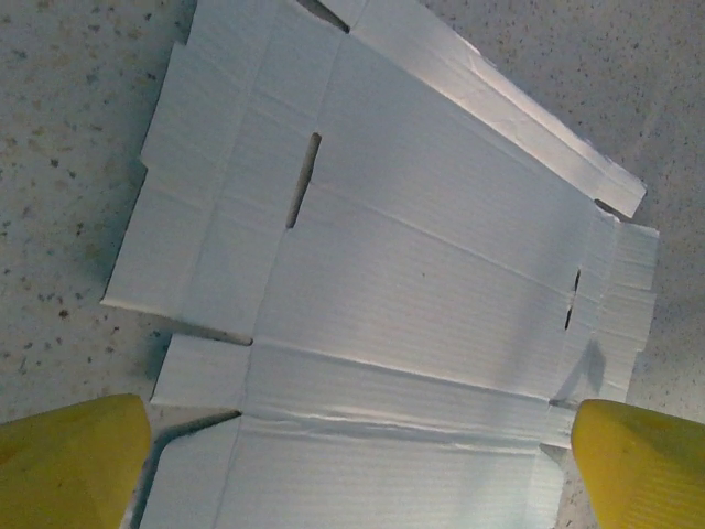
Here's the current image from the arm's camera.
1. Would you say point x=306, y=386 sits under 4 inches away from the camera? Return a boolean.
False
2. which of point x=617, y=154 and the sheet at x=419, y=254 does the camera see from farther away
point x=617, y=154
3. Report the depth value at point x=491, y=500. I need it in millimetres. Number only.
237
